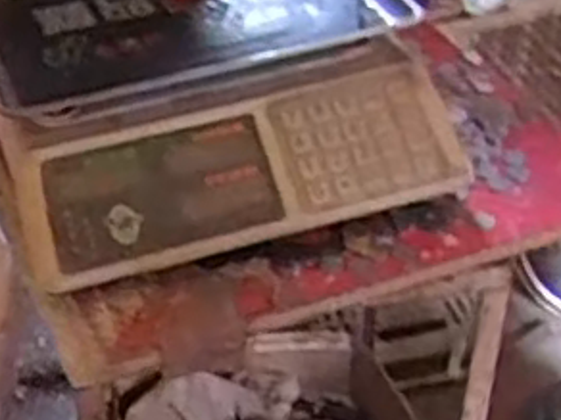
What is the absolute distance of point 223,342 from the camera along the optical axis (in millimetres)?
743

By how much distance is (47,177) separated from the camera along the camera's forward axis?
75.4cm

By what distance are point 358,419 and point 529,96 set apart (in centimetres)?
43.4

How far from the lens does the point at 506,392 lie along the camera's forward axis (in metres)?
1.147

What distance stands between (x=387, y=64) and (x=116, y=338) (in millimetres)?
289

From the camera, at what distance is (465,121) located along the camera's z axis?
0.904 meters

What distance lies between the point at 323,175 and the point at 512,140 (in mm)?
181

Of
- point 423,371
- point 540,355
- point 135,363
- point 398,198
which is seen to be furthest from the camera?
point 423,371

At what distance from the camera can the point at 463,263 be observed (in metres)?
0.806

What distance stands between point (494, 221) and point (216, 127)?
21.5cm

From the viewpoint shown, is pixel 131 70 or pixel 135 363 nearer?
pixel 135 363

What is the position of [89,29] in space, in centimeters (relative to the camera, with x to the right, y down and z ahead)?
(-15.0, -14.2, 84.7)

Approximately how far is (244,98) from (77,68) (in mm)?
131

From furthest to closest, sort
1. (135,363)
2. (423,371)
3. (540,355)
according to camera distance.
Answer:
(423,371) > (540,355) > (135,363)

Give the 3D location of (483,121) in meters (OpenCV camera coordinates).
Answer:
(0.164, -0.072, 0.904)

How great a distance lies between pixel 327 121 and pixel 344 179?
46mm

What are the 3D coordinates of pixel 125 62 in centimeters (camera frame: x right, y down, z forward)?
(-11.7, -11.2, 81.7)

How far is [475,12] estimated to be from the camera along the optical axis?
114.4 centimetres

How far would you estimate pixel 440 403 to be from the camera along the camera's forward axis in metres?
1.442

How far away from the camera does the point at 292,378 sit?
4.106 ft

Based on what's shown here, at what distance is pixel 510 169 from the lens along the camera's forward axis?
2.818 ft

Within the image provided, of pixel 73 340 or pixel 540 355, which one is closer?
pixel 73 340

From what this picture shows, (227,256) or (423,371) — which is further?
(423,371)
